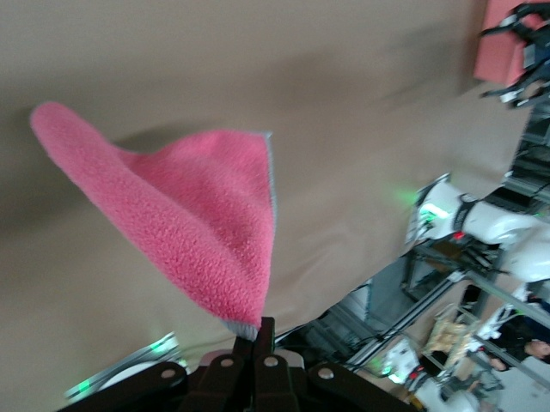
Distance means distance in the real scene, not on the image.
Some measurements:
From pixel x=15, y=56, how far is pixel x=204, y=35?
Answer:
0.232 m
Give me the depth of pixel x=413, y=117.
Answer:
0.896 m
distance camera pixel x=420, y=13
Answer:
0.743 m
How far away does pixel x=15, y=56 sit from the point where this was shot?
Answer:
0.367 m
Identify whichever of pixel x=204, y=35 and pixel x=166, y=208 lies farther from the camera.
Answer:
pixel x=204, y=35
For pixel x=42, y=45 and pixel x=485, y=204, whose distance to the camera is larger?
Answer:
pixel x=485, y=204
